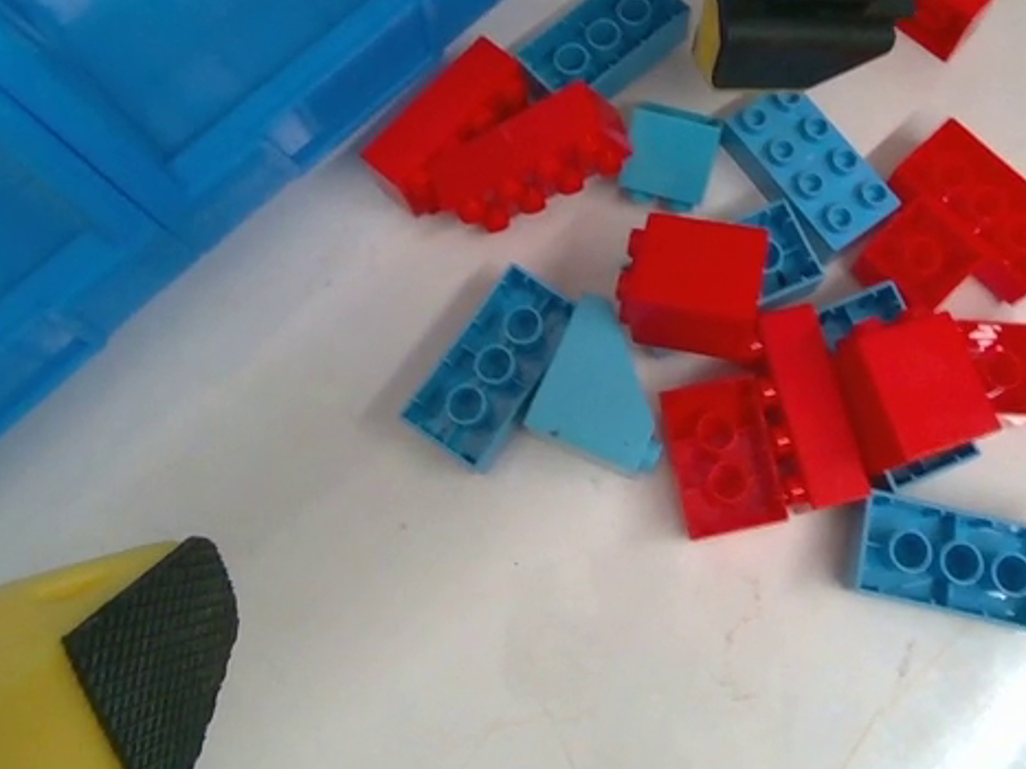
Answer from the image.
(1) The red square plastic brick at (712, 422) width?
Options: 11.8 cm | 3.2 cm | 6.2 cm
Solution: 3.2 cm
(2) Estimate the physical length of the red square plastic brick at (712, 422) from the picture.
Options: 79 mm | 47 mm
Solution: 47 mm
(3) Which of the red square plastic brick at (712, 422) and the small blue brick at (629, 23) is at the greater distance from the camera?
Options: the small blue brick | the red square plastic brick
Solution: the small blue brick
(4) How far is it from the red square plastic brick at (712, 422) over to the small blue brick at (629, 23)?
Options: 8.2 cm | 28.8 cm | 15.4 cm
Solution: 15.4 cm
